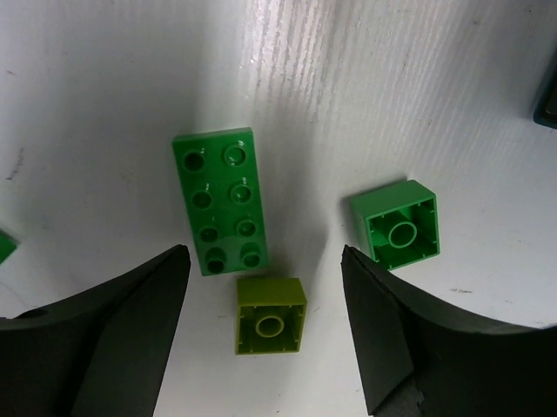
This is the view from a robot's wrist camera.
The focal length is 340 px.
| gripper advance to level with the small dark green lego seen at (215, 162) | 2 cm |
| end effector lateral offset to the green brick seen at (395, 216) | right 6 cm |
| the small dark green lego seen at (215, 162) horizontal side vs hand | left |
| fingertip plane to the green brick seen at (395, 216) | 1 cm |
